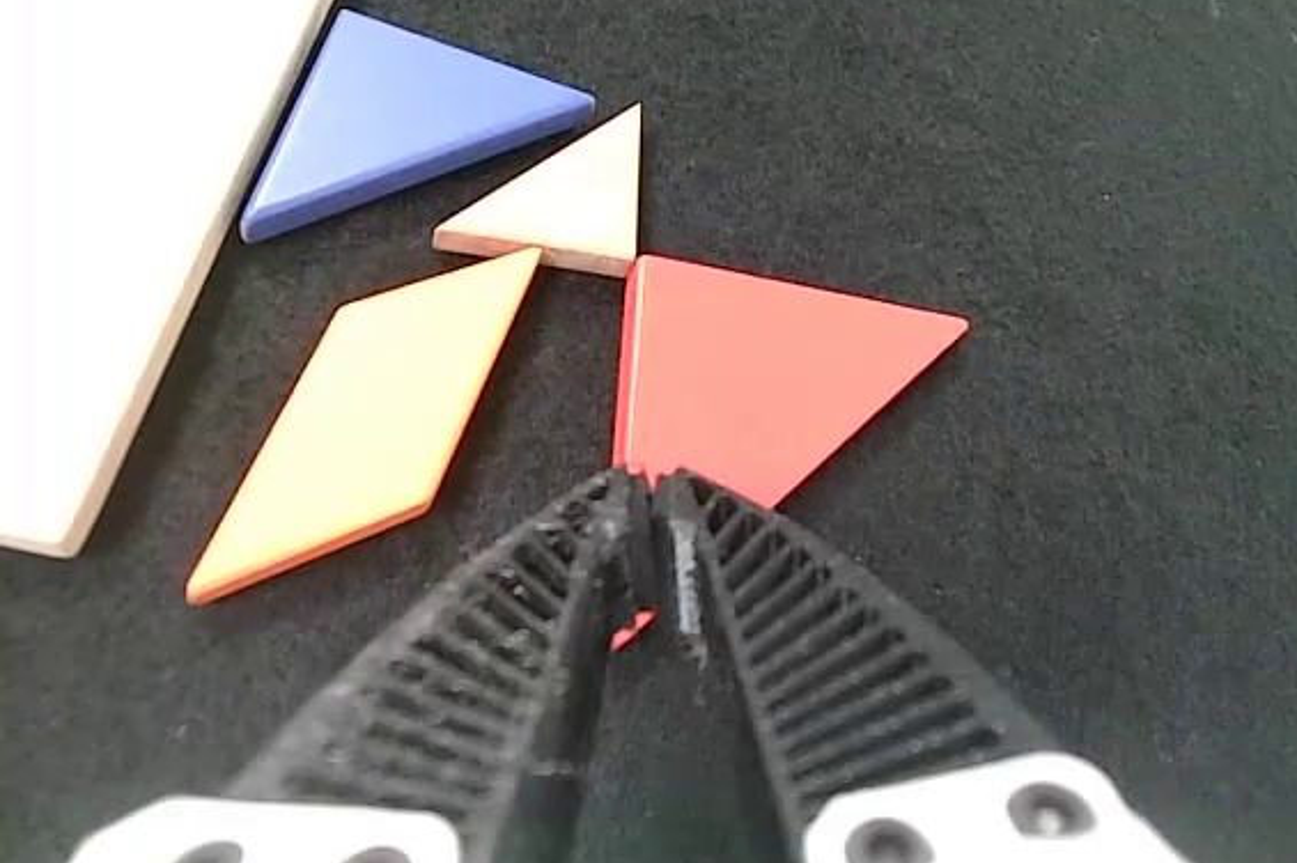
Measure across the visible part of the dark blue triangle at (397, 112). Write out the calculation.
Actual size ≈ 3.2 cm
Edge pixels: (362, 14), (423, 183)
Apparent size = √((423 - 362)² + (183 - 14)²) = 180 px
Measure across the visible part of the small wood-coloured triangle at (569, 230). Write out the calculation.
Actual size ≈ 2.2 cm
Edge pixels: (531, 167), (597, 275)
Apparent size = √((597 - 531)² + (275 - 167)²) = 127 px
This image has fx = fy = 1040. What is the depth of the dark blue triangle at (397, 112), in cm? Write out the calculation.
Depth = focal length × actual size / apparent size = 1040 × 3.2 / 180 = 18.5 cm
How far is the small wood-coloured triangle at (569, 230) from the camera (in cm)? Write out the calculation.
Depth = focal length × actual size / apparent size = 1040 × 2.2 / 127 = 18.0 cm
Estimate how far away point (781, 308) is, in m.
0.186
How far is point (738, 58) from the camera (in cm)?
21.3
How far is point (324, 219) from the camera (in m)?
0.172
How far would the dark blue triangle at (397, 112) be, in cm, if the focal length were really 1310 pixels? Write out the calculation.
Depth = focal length × actual size / apparent size = 1310 × 3.2 / 180 = 23.3 cm
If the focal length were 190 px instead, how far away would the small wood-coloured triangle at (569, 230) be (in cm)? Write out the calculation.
Depth = focal length × actual size / apparent size = 190 × 2.2 / 127 = 3.3 cm
